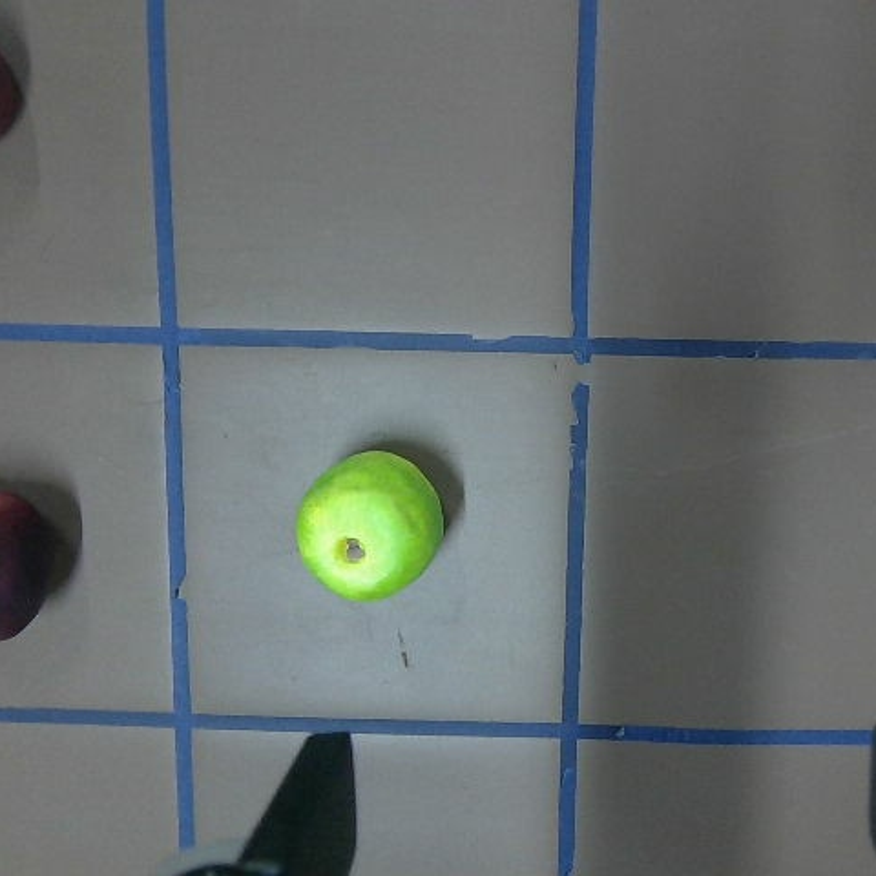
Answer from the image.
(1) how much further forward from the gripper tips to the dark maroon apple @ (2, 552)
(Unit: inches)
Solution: Still 11.8 in.
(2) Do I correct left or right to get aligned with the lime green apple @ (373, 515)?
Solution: Should be left.
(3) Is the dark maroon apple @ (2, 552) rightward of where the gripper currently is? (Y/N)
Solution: N.
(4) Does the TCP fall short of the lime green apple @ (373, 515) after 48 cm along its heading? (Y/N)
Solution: N.
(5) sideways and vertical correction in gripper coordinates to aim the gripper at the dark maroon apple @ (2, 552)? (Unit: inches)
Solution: Go 12.2 in to the left and 1.5 in down.
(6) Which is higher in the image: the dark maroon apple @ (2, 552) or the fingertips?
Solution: In the image, the dark maroon apple @ (2, 552) appears higher than the fingertips.
